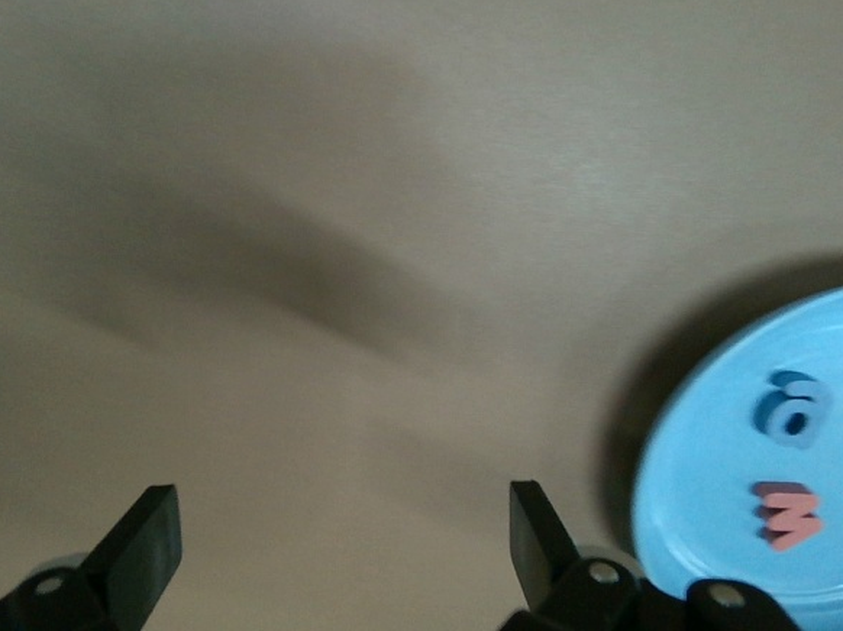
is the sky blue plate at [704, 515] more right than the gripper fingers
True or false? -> true
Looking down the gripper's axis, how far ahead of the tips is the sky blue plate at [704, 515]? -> 9.3 cm
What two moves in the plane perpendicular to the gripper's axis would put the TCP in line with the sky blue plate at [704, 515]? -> right 16.5 cm and down 6.1 cm
